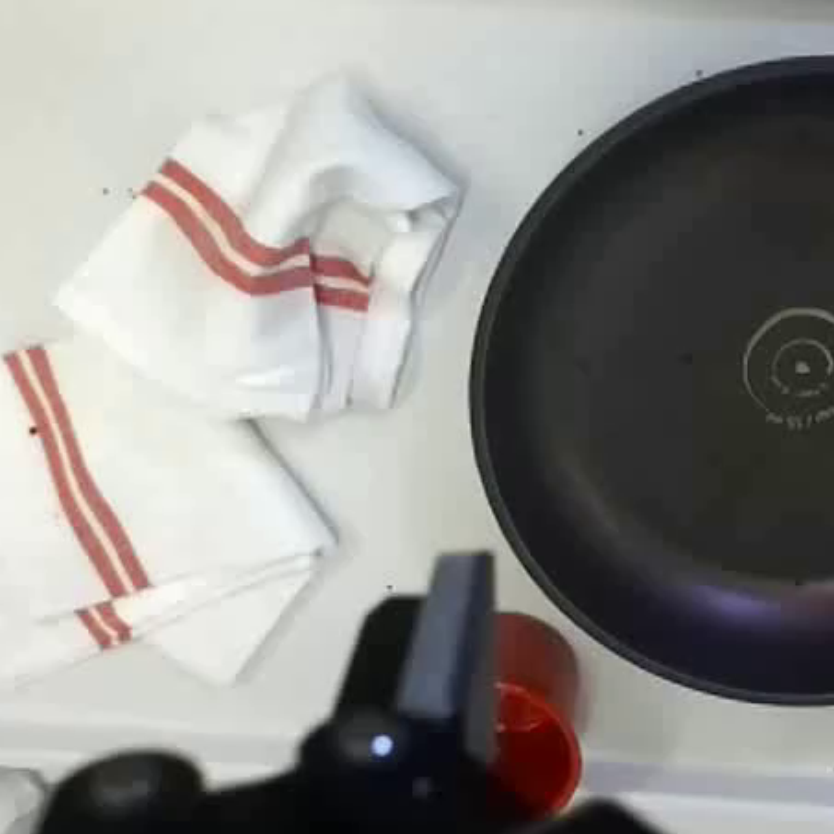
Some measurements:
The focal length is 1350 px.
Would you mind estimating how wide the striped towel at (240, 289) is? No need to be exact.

~14 cm

